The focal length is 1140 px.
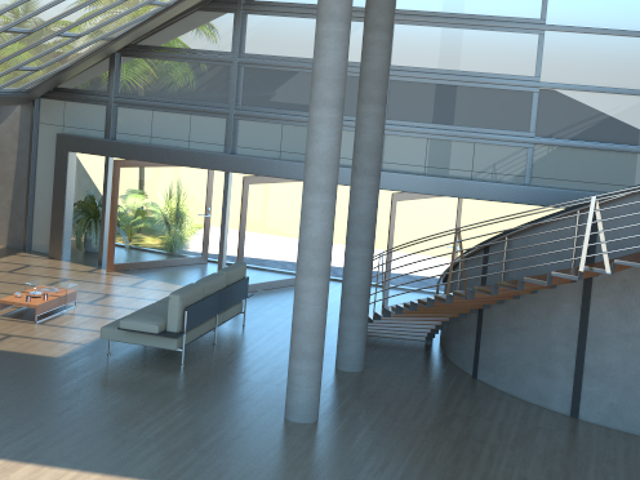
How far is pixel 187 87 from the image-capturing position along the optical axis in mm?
19505

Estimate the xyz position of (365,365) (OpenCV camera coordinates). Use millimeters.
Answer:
(603, 1653, 15297)

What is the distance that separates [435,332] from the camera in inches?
643

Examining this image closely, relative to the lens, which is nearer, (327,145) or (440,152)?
(327,145)

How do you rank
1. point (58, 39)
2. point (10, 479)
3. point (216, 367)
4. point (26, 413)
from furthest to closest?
point (58, 39) → point (216, 367) → point (26, 413) → point (10, 479)

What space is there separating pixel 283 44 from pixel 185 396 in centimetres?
751

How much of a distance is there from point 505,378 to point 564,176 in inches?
183

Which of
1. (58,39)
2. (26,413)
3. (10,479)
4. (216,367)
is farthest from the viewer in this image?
(58,39)

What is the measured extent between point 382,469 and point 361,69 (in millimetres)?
5298

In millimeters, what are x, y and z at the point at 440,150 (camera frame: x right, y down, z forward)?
(1932, -1439, 18311)

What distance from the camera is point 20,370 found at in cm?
1373

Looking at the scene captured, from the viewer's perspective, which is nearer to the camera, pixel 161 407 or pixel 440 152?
pixel 161 407

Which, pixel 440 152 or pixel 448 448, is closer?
pixel 448 448

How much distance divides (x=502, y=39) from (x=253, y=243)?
17.3 feet

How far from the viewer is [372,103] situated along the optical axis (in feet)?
47.3

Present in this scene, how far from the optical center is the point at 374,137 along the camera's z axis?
14.5m

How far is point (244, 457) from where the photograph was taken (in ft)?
37.7

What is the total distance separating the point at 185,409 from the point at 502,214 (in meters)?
21.2

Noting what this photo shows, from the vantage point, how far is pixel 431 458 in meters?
11.9

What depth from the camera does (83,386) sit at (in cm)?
1334

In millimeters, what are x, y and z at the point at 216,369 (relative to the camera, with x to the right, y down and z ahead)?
(-1306, 1620, 14508)

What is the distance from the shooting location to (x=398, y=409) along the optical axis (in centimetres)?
1351

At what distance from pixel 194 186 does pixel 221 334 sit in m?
5.38
